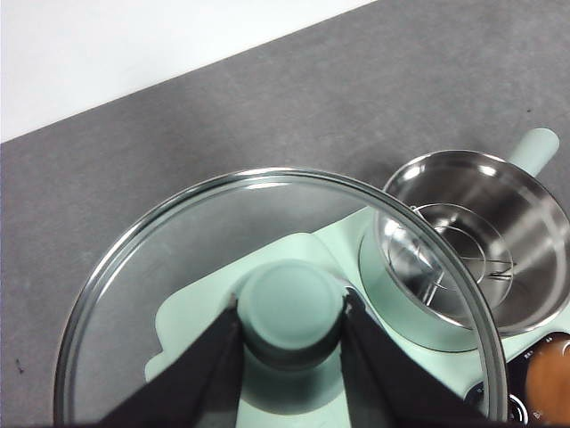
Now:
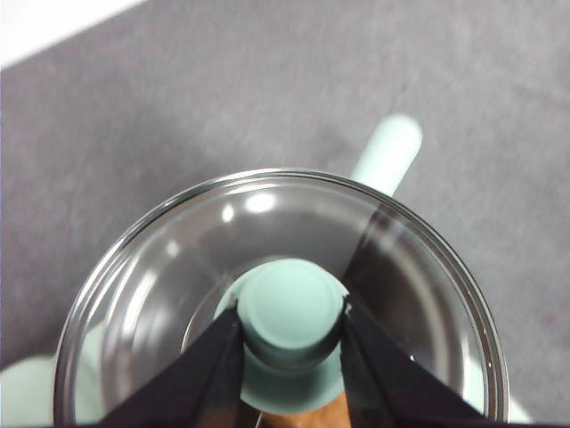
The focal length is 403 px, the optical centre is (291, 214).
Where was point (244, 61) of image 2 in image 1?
[406, 73]
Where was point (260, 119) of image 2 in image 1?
[416, 118]
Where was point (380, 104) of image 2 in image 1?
[509, 120]
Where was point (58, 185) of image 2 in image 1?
[276, 144]
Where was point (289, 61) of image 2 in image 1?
[440, 77]
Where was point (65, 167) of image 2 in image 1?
[280, 132]
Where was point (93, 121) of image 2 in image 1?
[298, 103]
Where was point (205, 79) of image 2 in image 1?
[377, 84]
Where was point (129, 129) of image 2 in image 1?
[323, 112]
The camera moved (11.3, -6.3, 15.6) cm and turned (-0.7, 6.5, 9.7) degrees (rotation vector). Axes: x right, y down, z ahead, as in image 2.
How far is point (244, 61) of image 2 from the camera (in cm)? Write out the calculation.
Match in image 1: (406, 73)
Lens distortion: small
With the camera's turn undone = (406, 73) rotated by (0.7, -6.5, -9.7) degrees = (333, 57)
Disparity in x = 333 − 244 = 89 px
Pixels from centre = 333 − 291 = 42 px
Depth = (focal length × move right − pixels from centre × move ahead) / disparity = (403 × 11.3 − 42 × 15.6) / 89 = (4553.9 − 655.2) / 89 = 3898.7 / 89 = 43.8 cm
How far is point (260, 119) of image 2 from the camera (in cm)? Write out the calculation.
Match in image 1: (416, 118)
Lens distortion: small
With the camera's turn undone = (416, 118) rotated by (0.7, -6.5, -9.7) degrees = (350, 100)
Disparity in x = 350 − 260 = 90 px
Pixels from centre = 350 − 291 = 59 px
Depth = (focal length × move right − pixels from centre × move ahead) / disparity = (403 × 11.3 − 59 × 15.6) / 90 = (4553.9 − 920.4) / 90 = 3633.5 / 90 = 40.4 cm
